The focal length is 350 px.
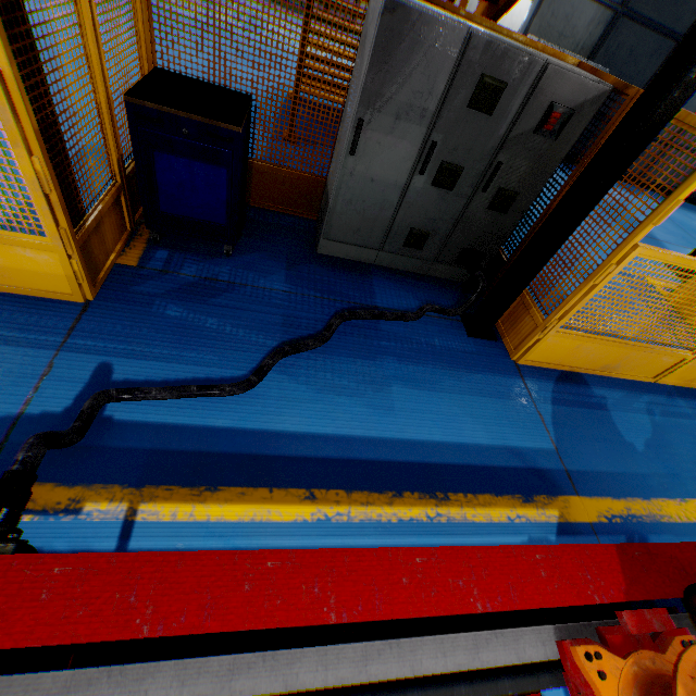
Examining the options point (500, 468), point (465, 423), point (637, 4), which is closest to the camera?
point (500, 468)

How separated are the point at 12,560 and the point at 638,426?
4.87 metres

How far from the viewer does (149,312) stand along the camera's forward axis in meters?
2.83

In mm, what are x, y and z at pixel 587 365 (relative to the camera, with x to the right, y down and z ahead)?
(2696, 202, 3912)

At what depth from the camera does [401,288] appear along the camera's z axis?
13.2 ft

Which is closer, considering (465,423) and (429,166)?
(465,423)

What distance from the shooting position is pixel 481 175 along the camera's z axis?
3.45 m

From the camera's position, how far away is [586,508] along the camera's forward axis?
2805 mm

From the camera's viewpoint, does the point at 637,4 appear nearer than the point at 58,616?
No

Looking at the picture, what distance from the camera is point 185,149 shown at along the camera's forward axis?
274 cm

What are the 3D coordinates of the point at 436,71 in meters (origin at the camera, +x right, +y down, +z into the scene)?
(0.70, -2.20, 2.76)

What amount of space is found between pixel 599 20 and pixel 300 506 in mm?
12291

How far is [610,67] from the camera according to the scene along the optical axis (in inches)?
352

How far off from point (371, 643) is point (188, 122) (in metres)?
3.44

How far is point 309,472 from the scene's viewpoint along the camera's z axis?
7.75ft

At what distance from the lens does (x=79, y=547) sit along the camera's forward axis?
1.79m

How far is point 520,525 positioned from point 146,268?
3727 millimetres

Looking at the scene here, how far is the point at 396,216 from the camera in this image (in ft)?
12.1

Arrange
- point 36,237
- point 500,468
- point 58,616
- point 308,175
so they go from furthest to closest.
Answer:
point 308,175, point 500,468, point 36,237, point 58,616

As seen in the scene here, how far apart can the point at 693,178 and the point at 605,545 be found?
7.97 feet

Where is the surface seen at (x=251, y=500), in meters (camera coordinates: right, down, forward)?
(-0.59, 0.94, 2.15)

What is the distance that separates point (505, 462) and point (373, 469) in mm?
1169

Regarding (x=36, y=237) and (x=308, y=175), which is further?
(x=308, y=175)
